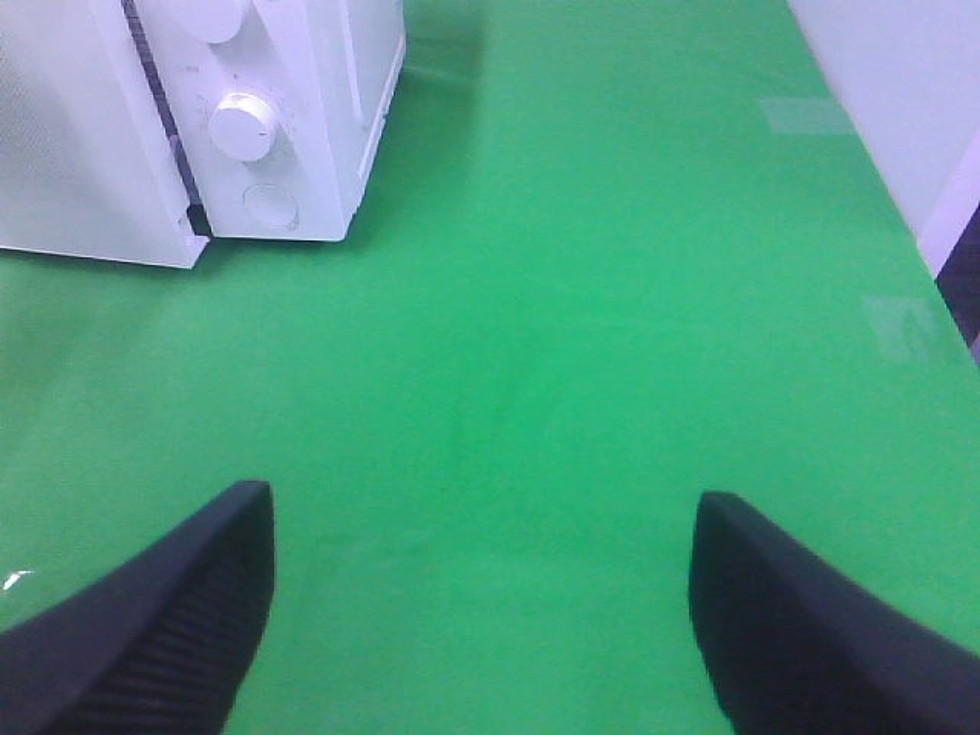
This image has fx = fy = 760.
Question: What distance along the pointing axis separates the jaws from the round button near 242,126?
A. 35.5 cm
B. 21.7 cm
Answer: A

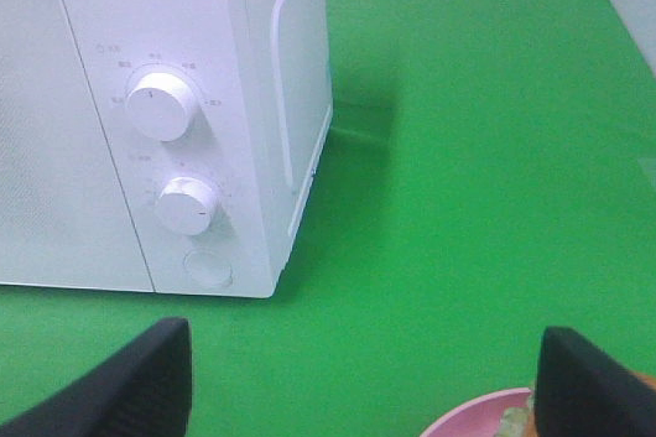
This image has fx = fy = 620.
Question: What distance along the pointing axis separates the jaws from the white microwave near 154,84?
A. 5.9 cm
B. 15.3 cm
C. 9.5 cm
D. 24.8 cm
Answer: D

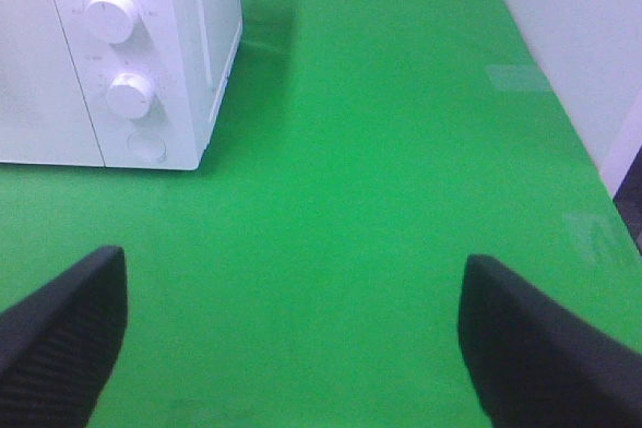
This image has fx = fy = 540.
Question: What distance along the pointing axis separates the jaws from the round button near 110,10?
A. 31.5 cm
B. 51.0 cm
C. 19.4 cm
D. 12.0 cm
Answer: A

